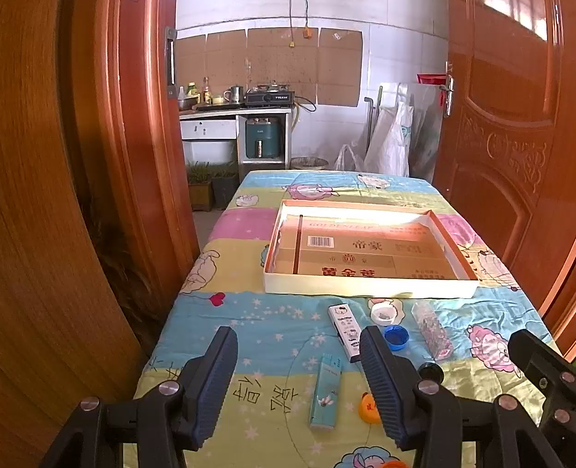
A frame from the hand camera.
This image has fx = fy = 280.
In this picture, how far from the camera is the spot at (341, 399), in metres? approximately 0.230 m
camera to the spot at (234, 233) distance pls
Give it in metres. approximately 0.490 m
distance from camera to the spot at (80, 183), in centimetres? approximately 25.2 cm
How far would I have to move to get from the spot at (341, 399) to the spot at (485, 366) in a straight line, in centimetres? approximately 17.9 cm
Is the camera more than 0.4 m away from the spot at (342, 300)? no
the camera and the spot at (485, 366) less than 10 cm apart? no
